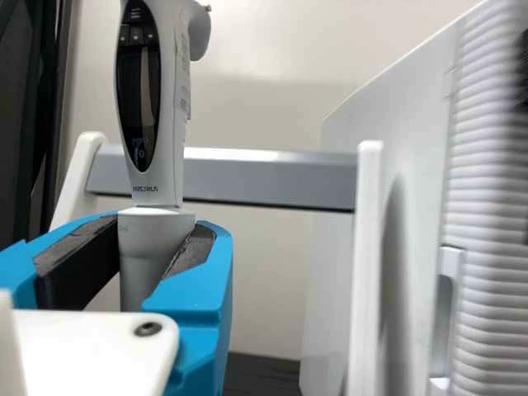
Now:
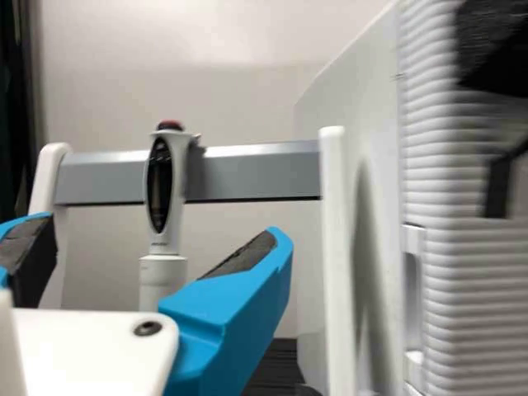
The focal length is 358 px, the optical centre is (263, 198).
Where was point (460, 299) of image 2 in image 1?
[497, 326]
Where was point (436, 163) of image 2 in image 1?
[484, 185]
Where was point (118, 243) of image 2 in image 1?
hidden
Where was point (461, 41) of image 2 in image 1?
[525, 63]
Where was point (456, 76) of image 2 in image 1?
[515, 99]
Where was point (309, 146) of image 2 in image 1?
[346, 159]
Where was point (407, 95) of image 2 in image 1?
[460, 115]
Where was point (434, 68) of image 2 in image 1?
[491, 90]
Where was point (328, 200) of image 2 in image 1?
[362, 213]
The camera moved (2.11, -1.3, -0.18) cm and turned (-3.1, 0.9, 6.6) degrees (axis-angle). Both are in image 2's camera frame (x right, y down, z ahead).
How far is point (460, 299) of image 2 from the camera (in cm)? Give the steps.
Match in image 1: (497, 326)
Lens distortion: small
Corrected for the turn = (497, 326) rotated by (3.1, -0.9, -6.6) degrees = (497, 277)
Disparity in x = 497 − 460 = 37 px
Pixels from centre = 497 − 263 = 234 px
Depth = (focal length × move right − pixels from centre × move ahead) ÷ disparity = (358 × 2.11 − 234 × (-0.18)) ÷ 37 = (755.38 − (-42.12)) ÷ 37 = 797.5 ÷ 37 = 21.6 cm
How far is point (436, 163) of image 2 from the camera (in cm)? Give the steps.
Match in image 1: (484, 185)
Lens distortion: small
Corrected for the turn = (484, 185) rotated by (3.1, -0.9, -6.6) degrees = (473, 141)
Disparity in x = 473 − 436 = 37 px
Pixels from centre = 473 − 263 = 210 px
Depth = (focal length × move right − pixels from centre × move ahead) ÷ disparity = (358 × 2.11 − 210 × (-0.18)) ÷ 37 = (755.38 − (-37.8)) ÷ 37 = 793.18 ÷ 37 = 21.4 cm
